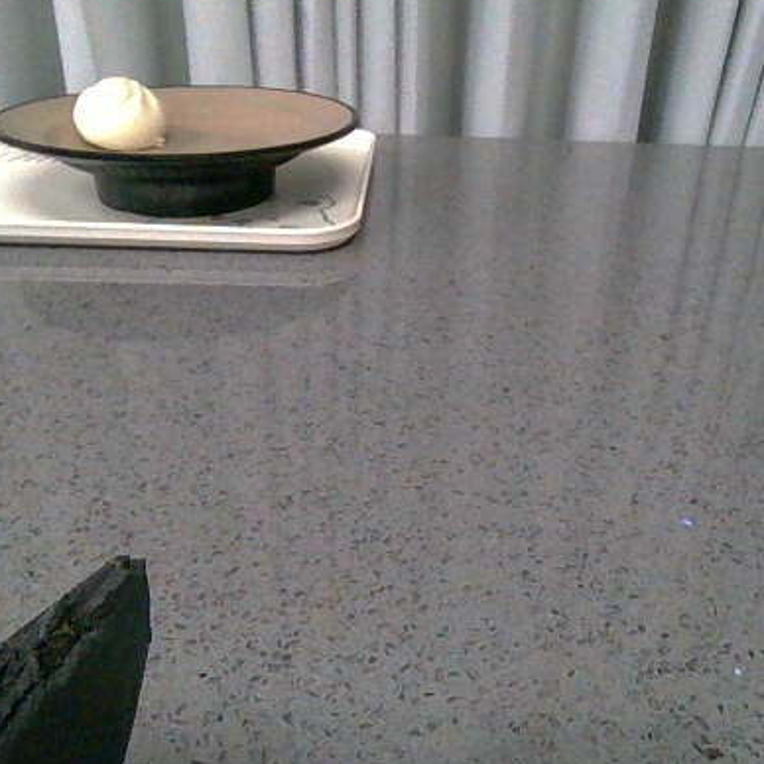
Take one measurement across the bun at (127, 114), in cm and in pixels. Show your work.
Real size: about 5.4 cm
Endpoints: (73, 114), (162, 114)
Size in the image = 162 - 73 = 89 px
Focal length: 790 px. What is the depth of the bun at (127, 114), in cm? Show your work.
Distance = focal length * real size / size in the image = 790 * 5.4 / 89 = 47.9 cm
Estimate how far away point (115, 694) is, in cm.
9.0
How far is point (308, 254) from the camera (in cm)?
42.7
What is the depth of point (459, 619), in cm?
19.7
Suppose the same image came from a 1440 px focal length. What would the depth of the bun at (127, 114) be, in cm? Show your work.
Distance = focal length * real size / size in the image = 1440 * 5.4 / 89 = 87.4 cm
